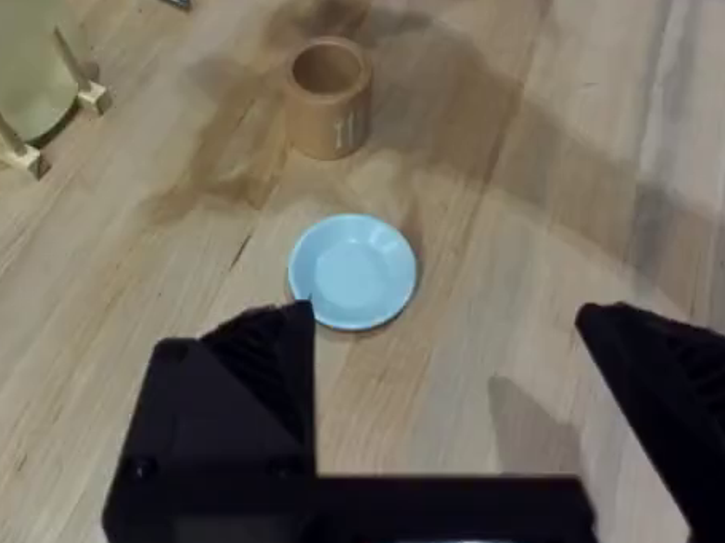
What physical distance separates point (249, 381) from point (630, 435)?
253mm

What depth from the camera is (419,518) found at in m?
0.11

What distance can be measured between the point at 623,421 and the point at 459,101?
0.798 ft

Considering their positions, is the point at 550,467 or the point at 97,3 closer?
the point at 550,467

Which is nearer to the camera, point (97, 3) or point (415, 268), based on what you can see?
point (415, 268)

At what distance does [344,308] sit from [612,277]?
6.61 inches

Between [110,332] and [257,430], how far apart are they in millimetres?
240

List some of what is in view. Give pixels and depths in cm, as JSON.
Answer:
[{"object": "container", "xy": [332, 97], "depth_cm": 35.9}, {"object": "blue plate", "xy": [352, 271], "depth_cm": 36.5}]

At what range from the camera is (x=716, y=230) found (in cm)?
39.3

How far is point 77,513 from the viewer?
0.976 ft

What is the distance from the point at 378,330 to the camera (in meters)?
0.35

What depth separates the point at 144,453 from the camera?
13.4cm

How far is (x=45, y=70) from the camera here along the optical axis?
378 millimetres

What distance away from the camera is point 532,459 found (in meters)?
0.32

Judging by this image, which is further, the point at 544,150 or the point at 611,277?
the point at 544,150

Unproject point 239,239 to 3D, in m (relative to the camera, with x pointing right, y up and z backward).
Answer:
(-0.081, 0.021, -0.376)

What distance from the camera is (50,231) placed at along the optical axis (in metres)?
0.37

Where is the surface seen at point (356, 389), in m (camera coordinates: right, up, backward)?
(-0.004, -0.068, -0.335)
